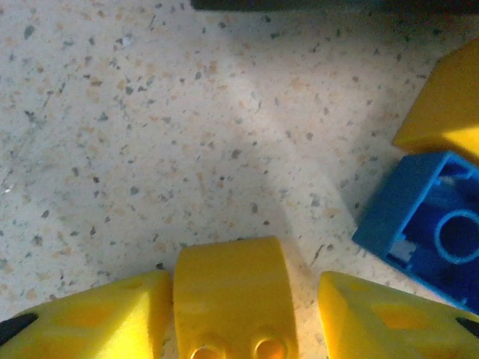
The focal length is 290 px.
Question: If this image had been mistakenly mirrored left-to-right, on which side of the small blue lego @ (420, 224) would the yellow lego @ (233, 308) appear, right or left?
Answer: right

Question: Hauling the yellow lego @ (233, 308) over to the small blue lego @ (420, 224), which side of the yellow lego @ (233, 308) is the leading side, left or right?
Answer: right

